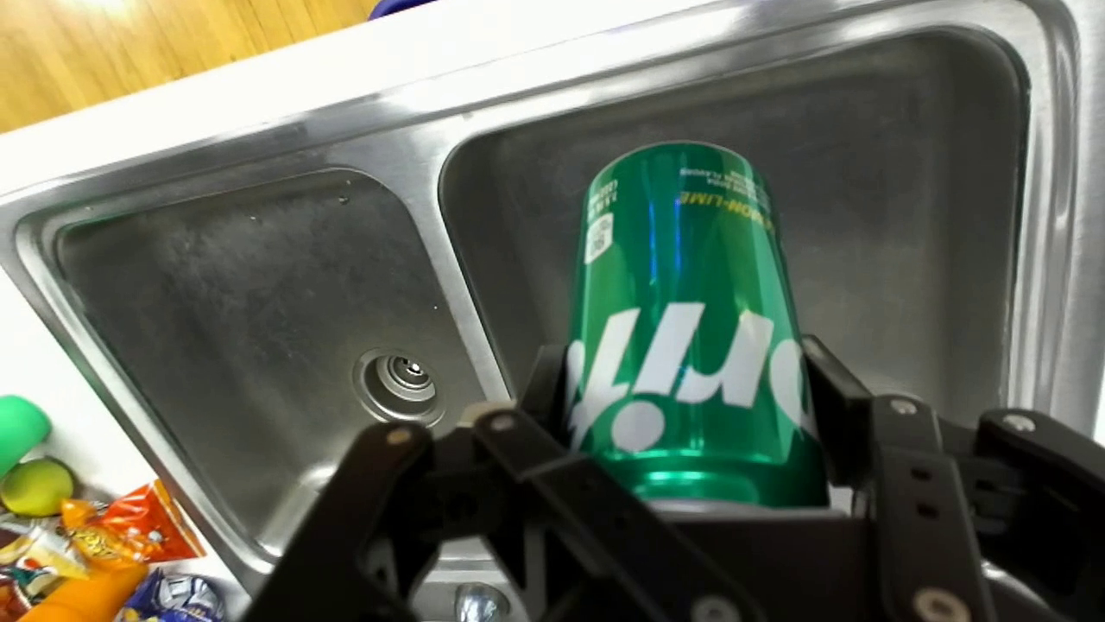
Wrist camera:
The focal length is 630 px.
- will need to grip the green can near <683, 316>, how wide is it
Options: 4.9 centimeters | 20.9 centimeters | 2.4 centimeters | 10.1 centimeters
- 4.9 centimeters
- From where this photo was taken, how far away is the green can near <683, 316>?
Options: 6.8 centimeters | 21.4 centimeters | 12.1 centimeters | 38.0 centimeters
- 12.1 centimeters
